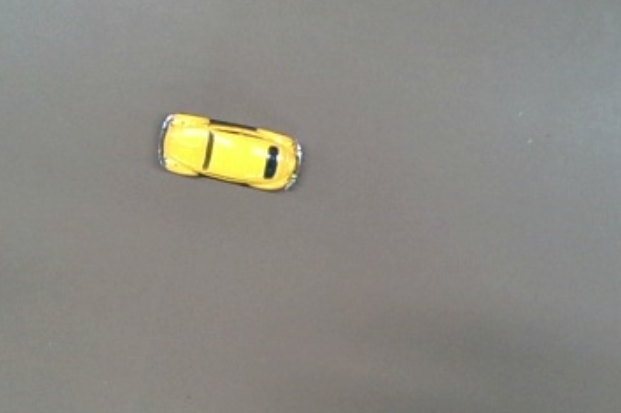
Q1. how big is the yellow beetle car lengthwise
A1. 11.4cm

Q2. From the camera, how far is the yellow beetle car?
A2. 52.6cm

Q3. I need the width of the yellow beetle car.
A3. 4.6cm

